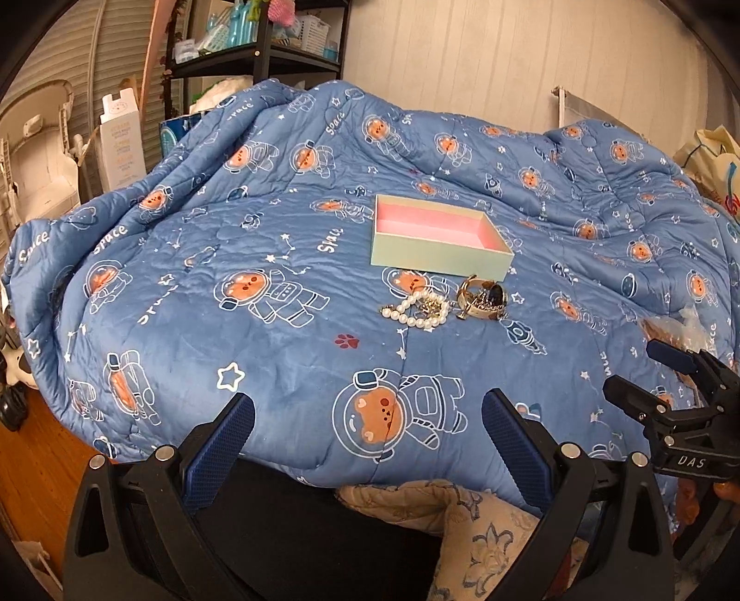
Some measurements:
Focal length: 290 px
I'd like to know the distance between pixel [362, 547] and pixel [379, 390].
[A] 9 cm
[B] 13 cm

B

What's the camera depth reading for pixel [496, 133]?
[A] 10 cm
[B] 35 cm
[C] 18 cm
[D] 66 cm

D

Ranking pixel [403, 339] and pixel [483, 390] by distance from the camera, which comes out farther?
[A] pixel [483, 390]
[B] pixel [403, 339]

B

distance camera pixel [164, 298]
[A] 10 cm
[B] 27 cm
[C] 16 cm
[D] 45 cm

B

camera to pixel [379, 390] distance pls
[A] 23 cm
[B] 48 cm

A

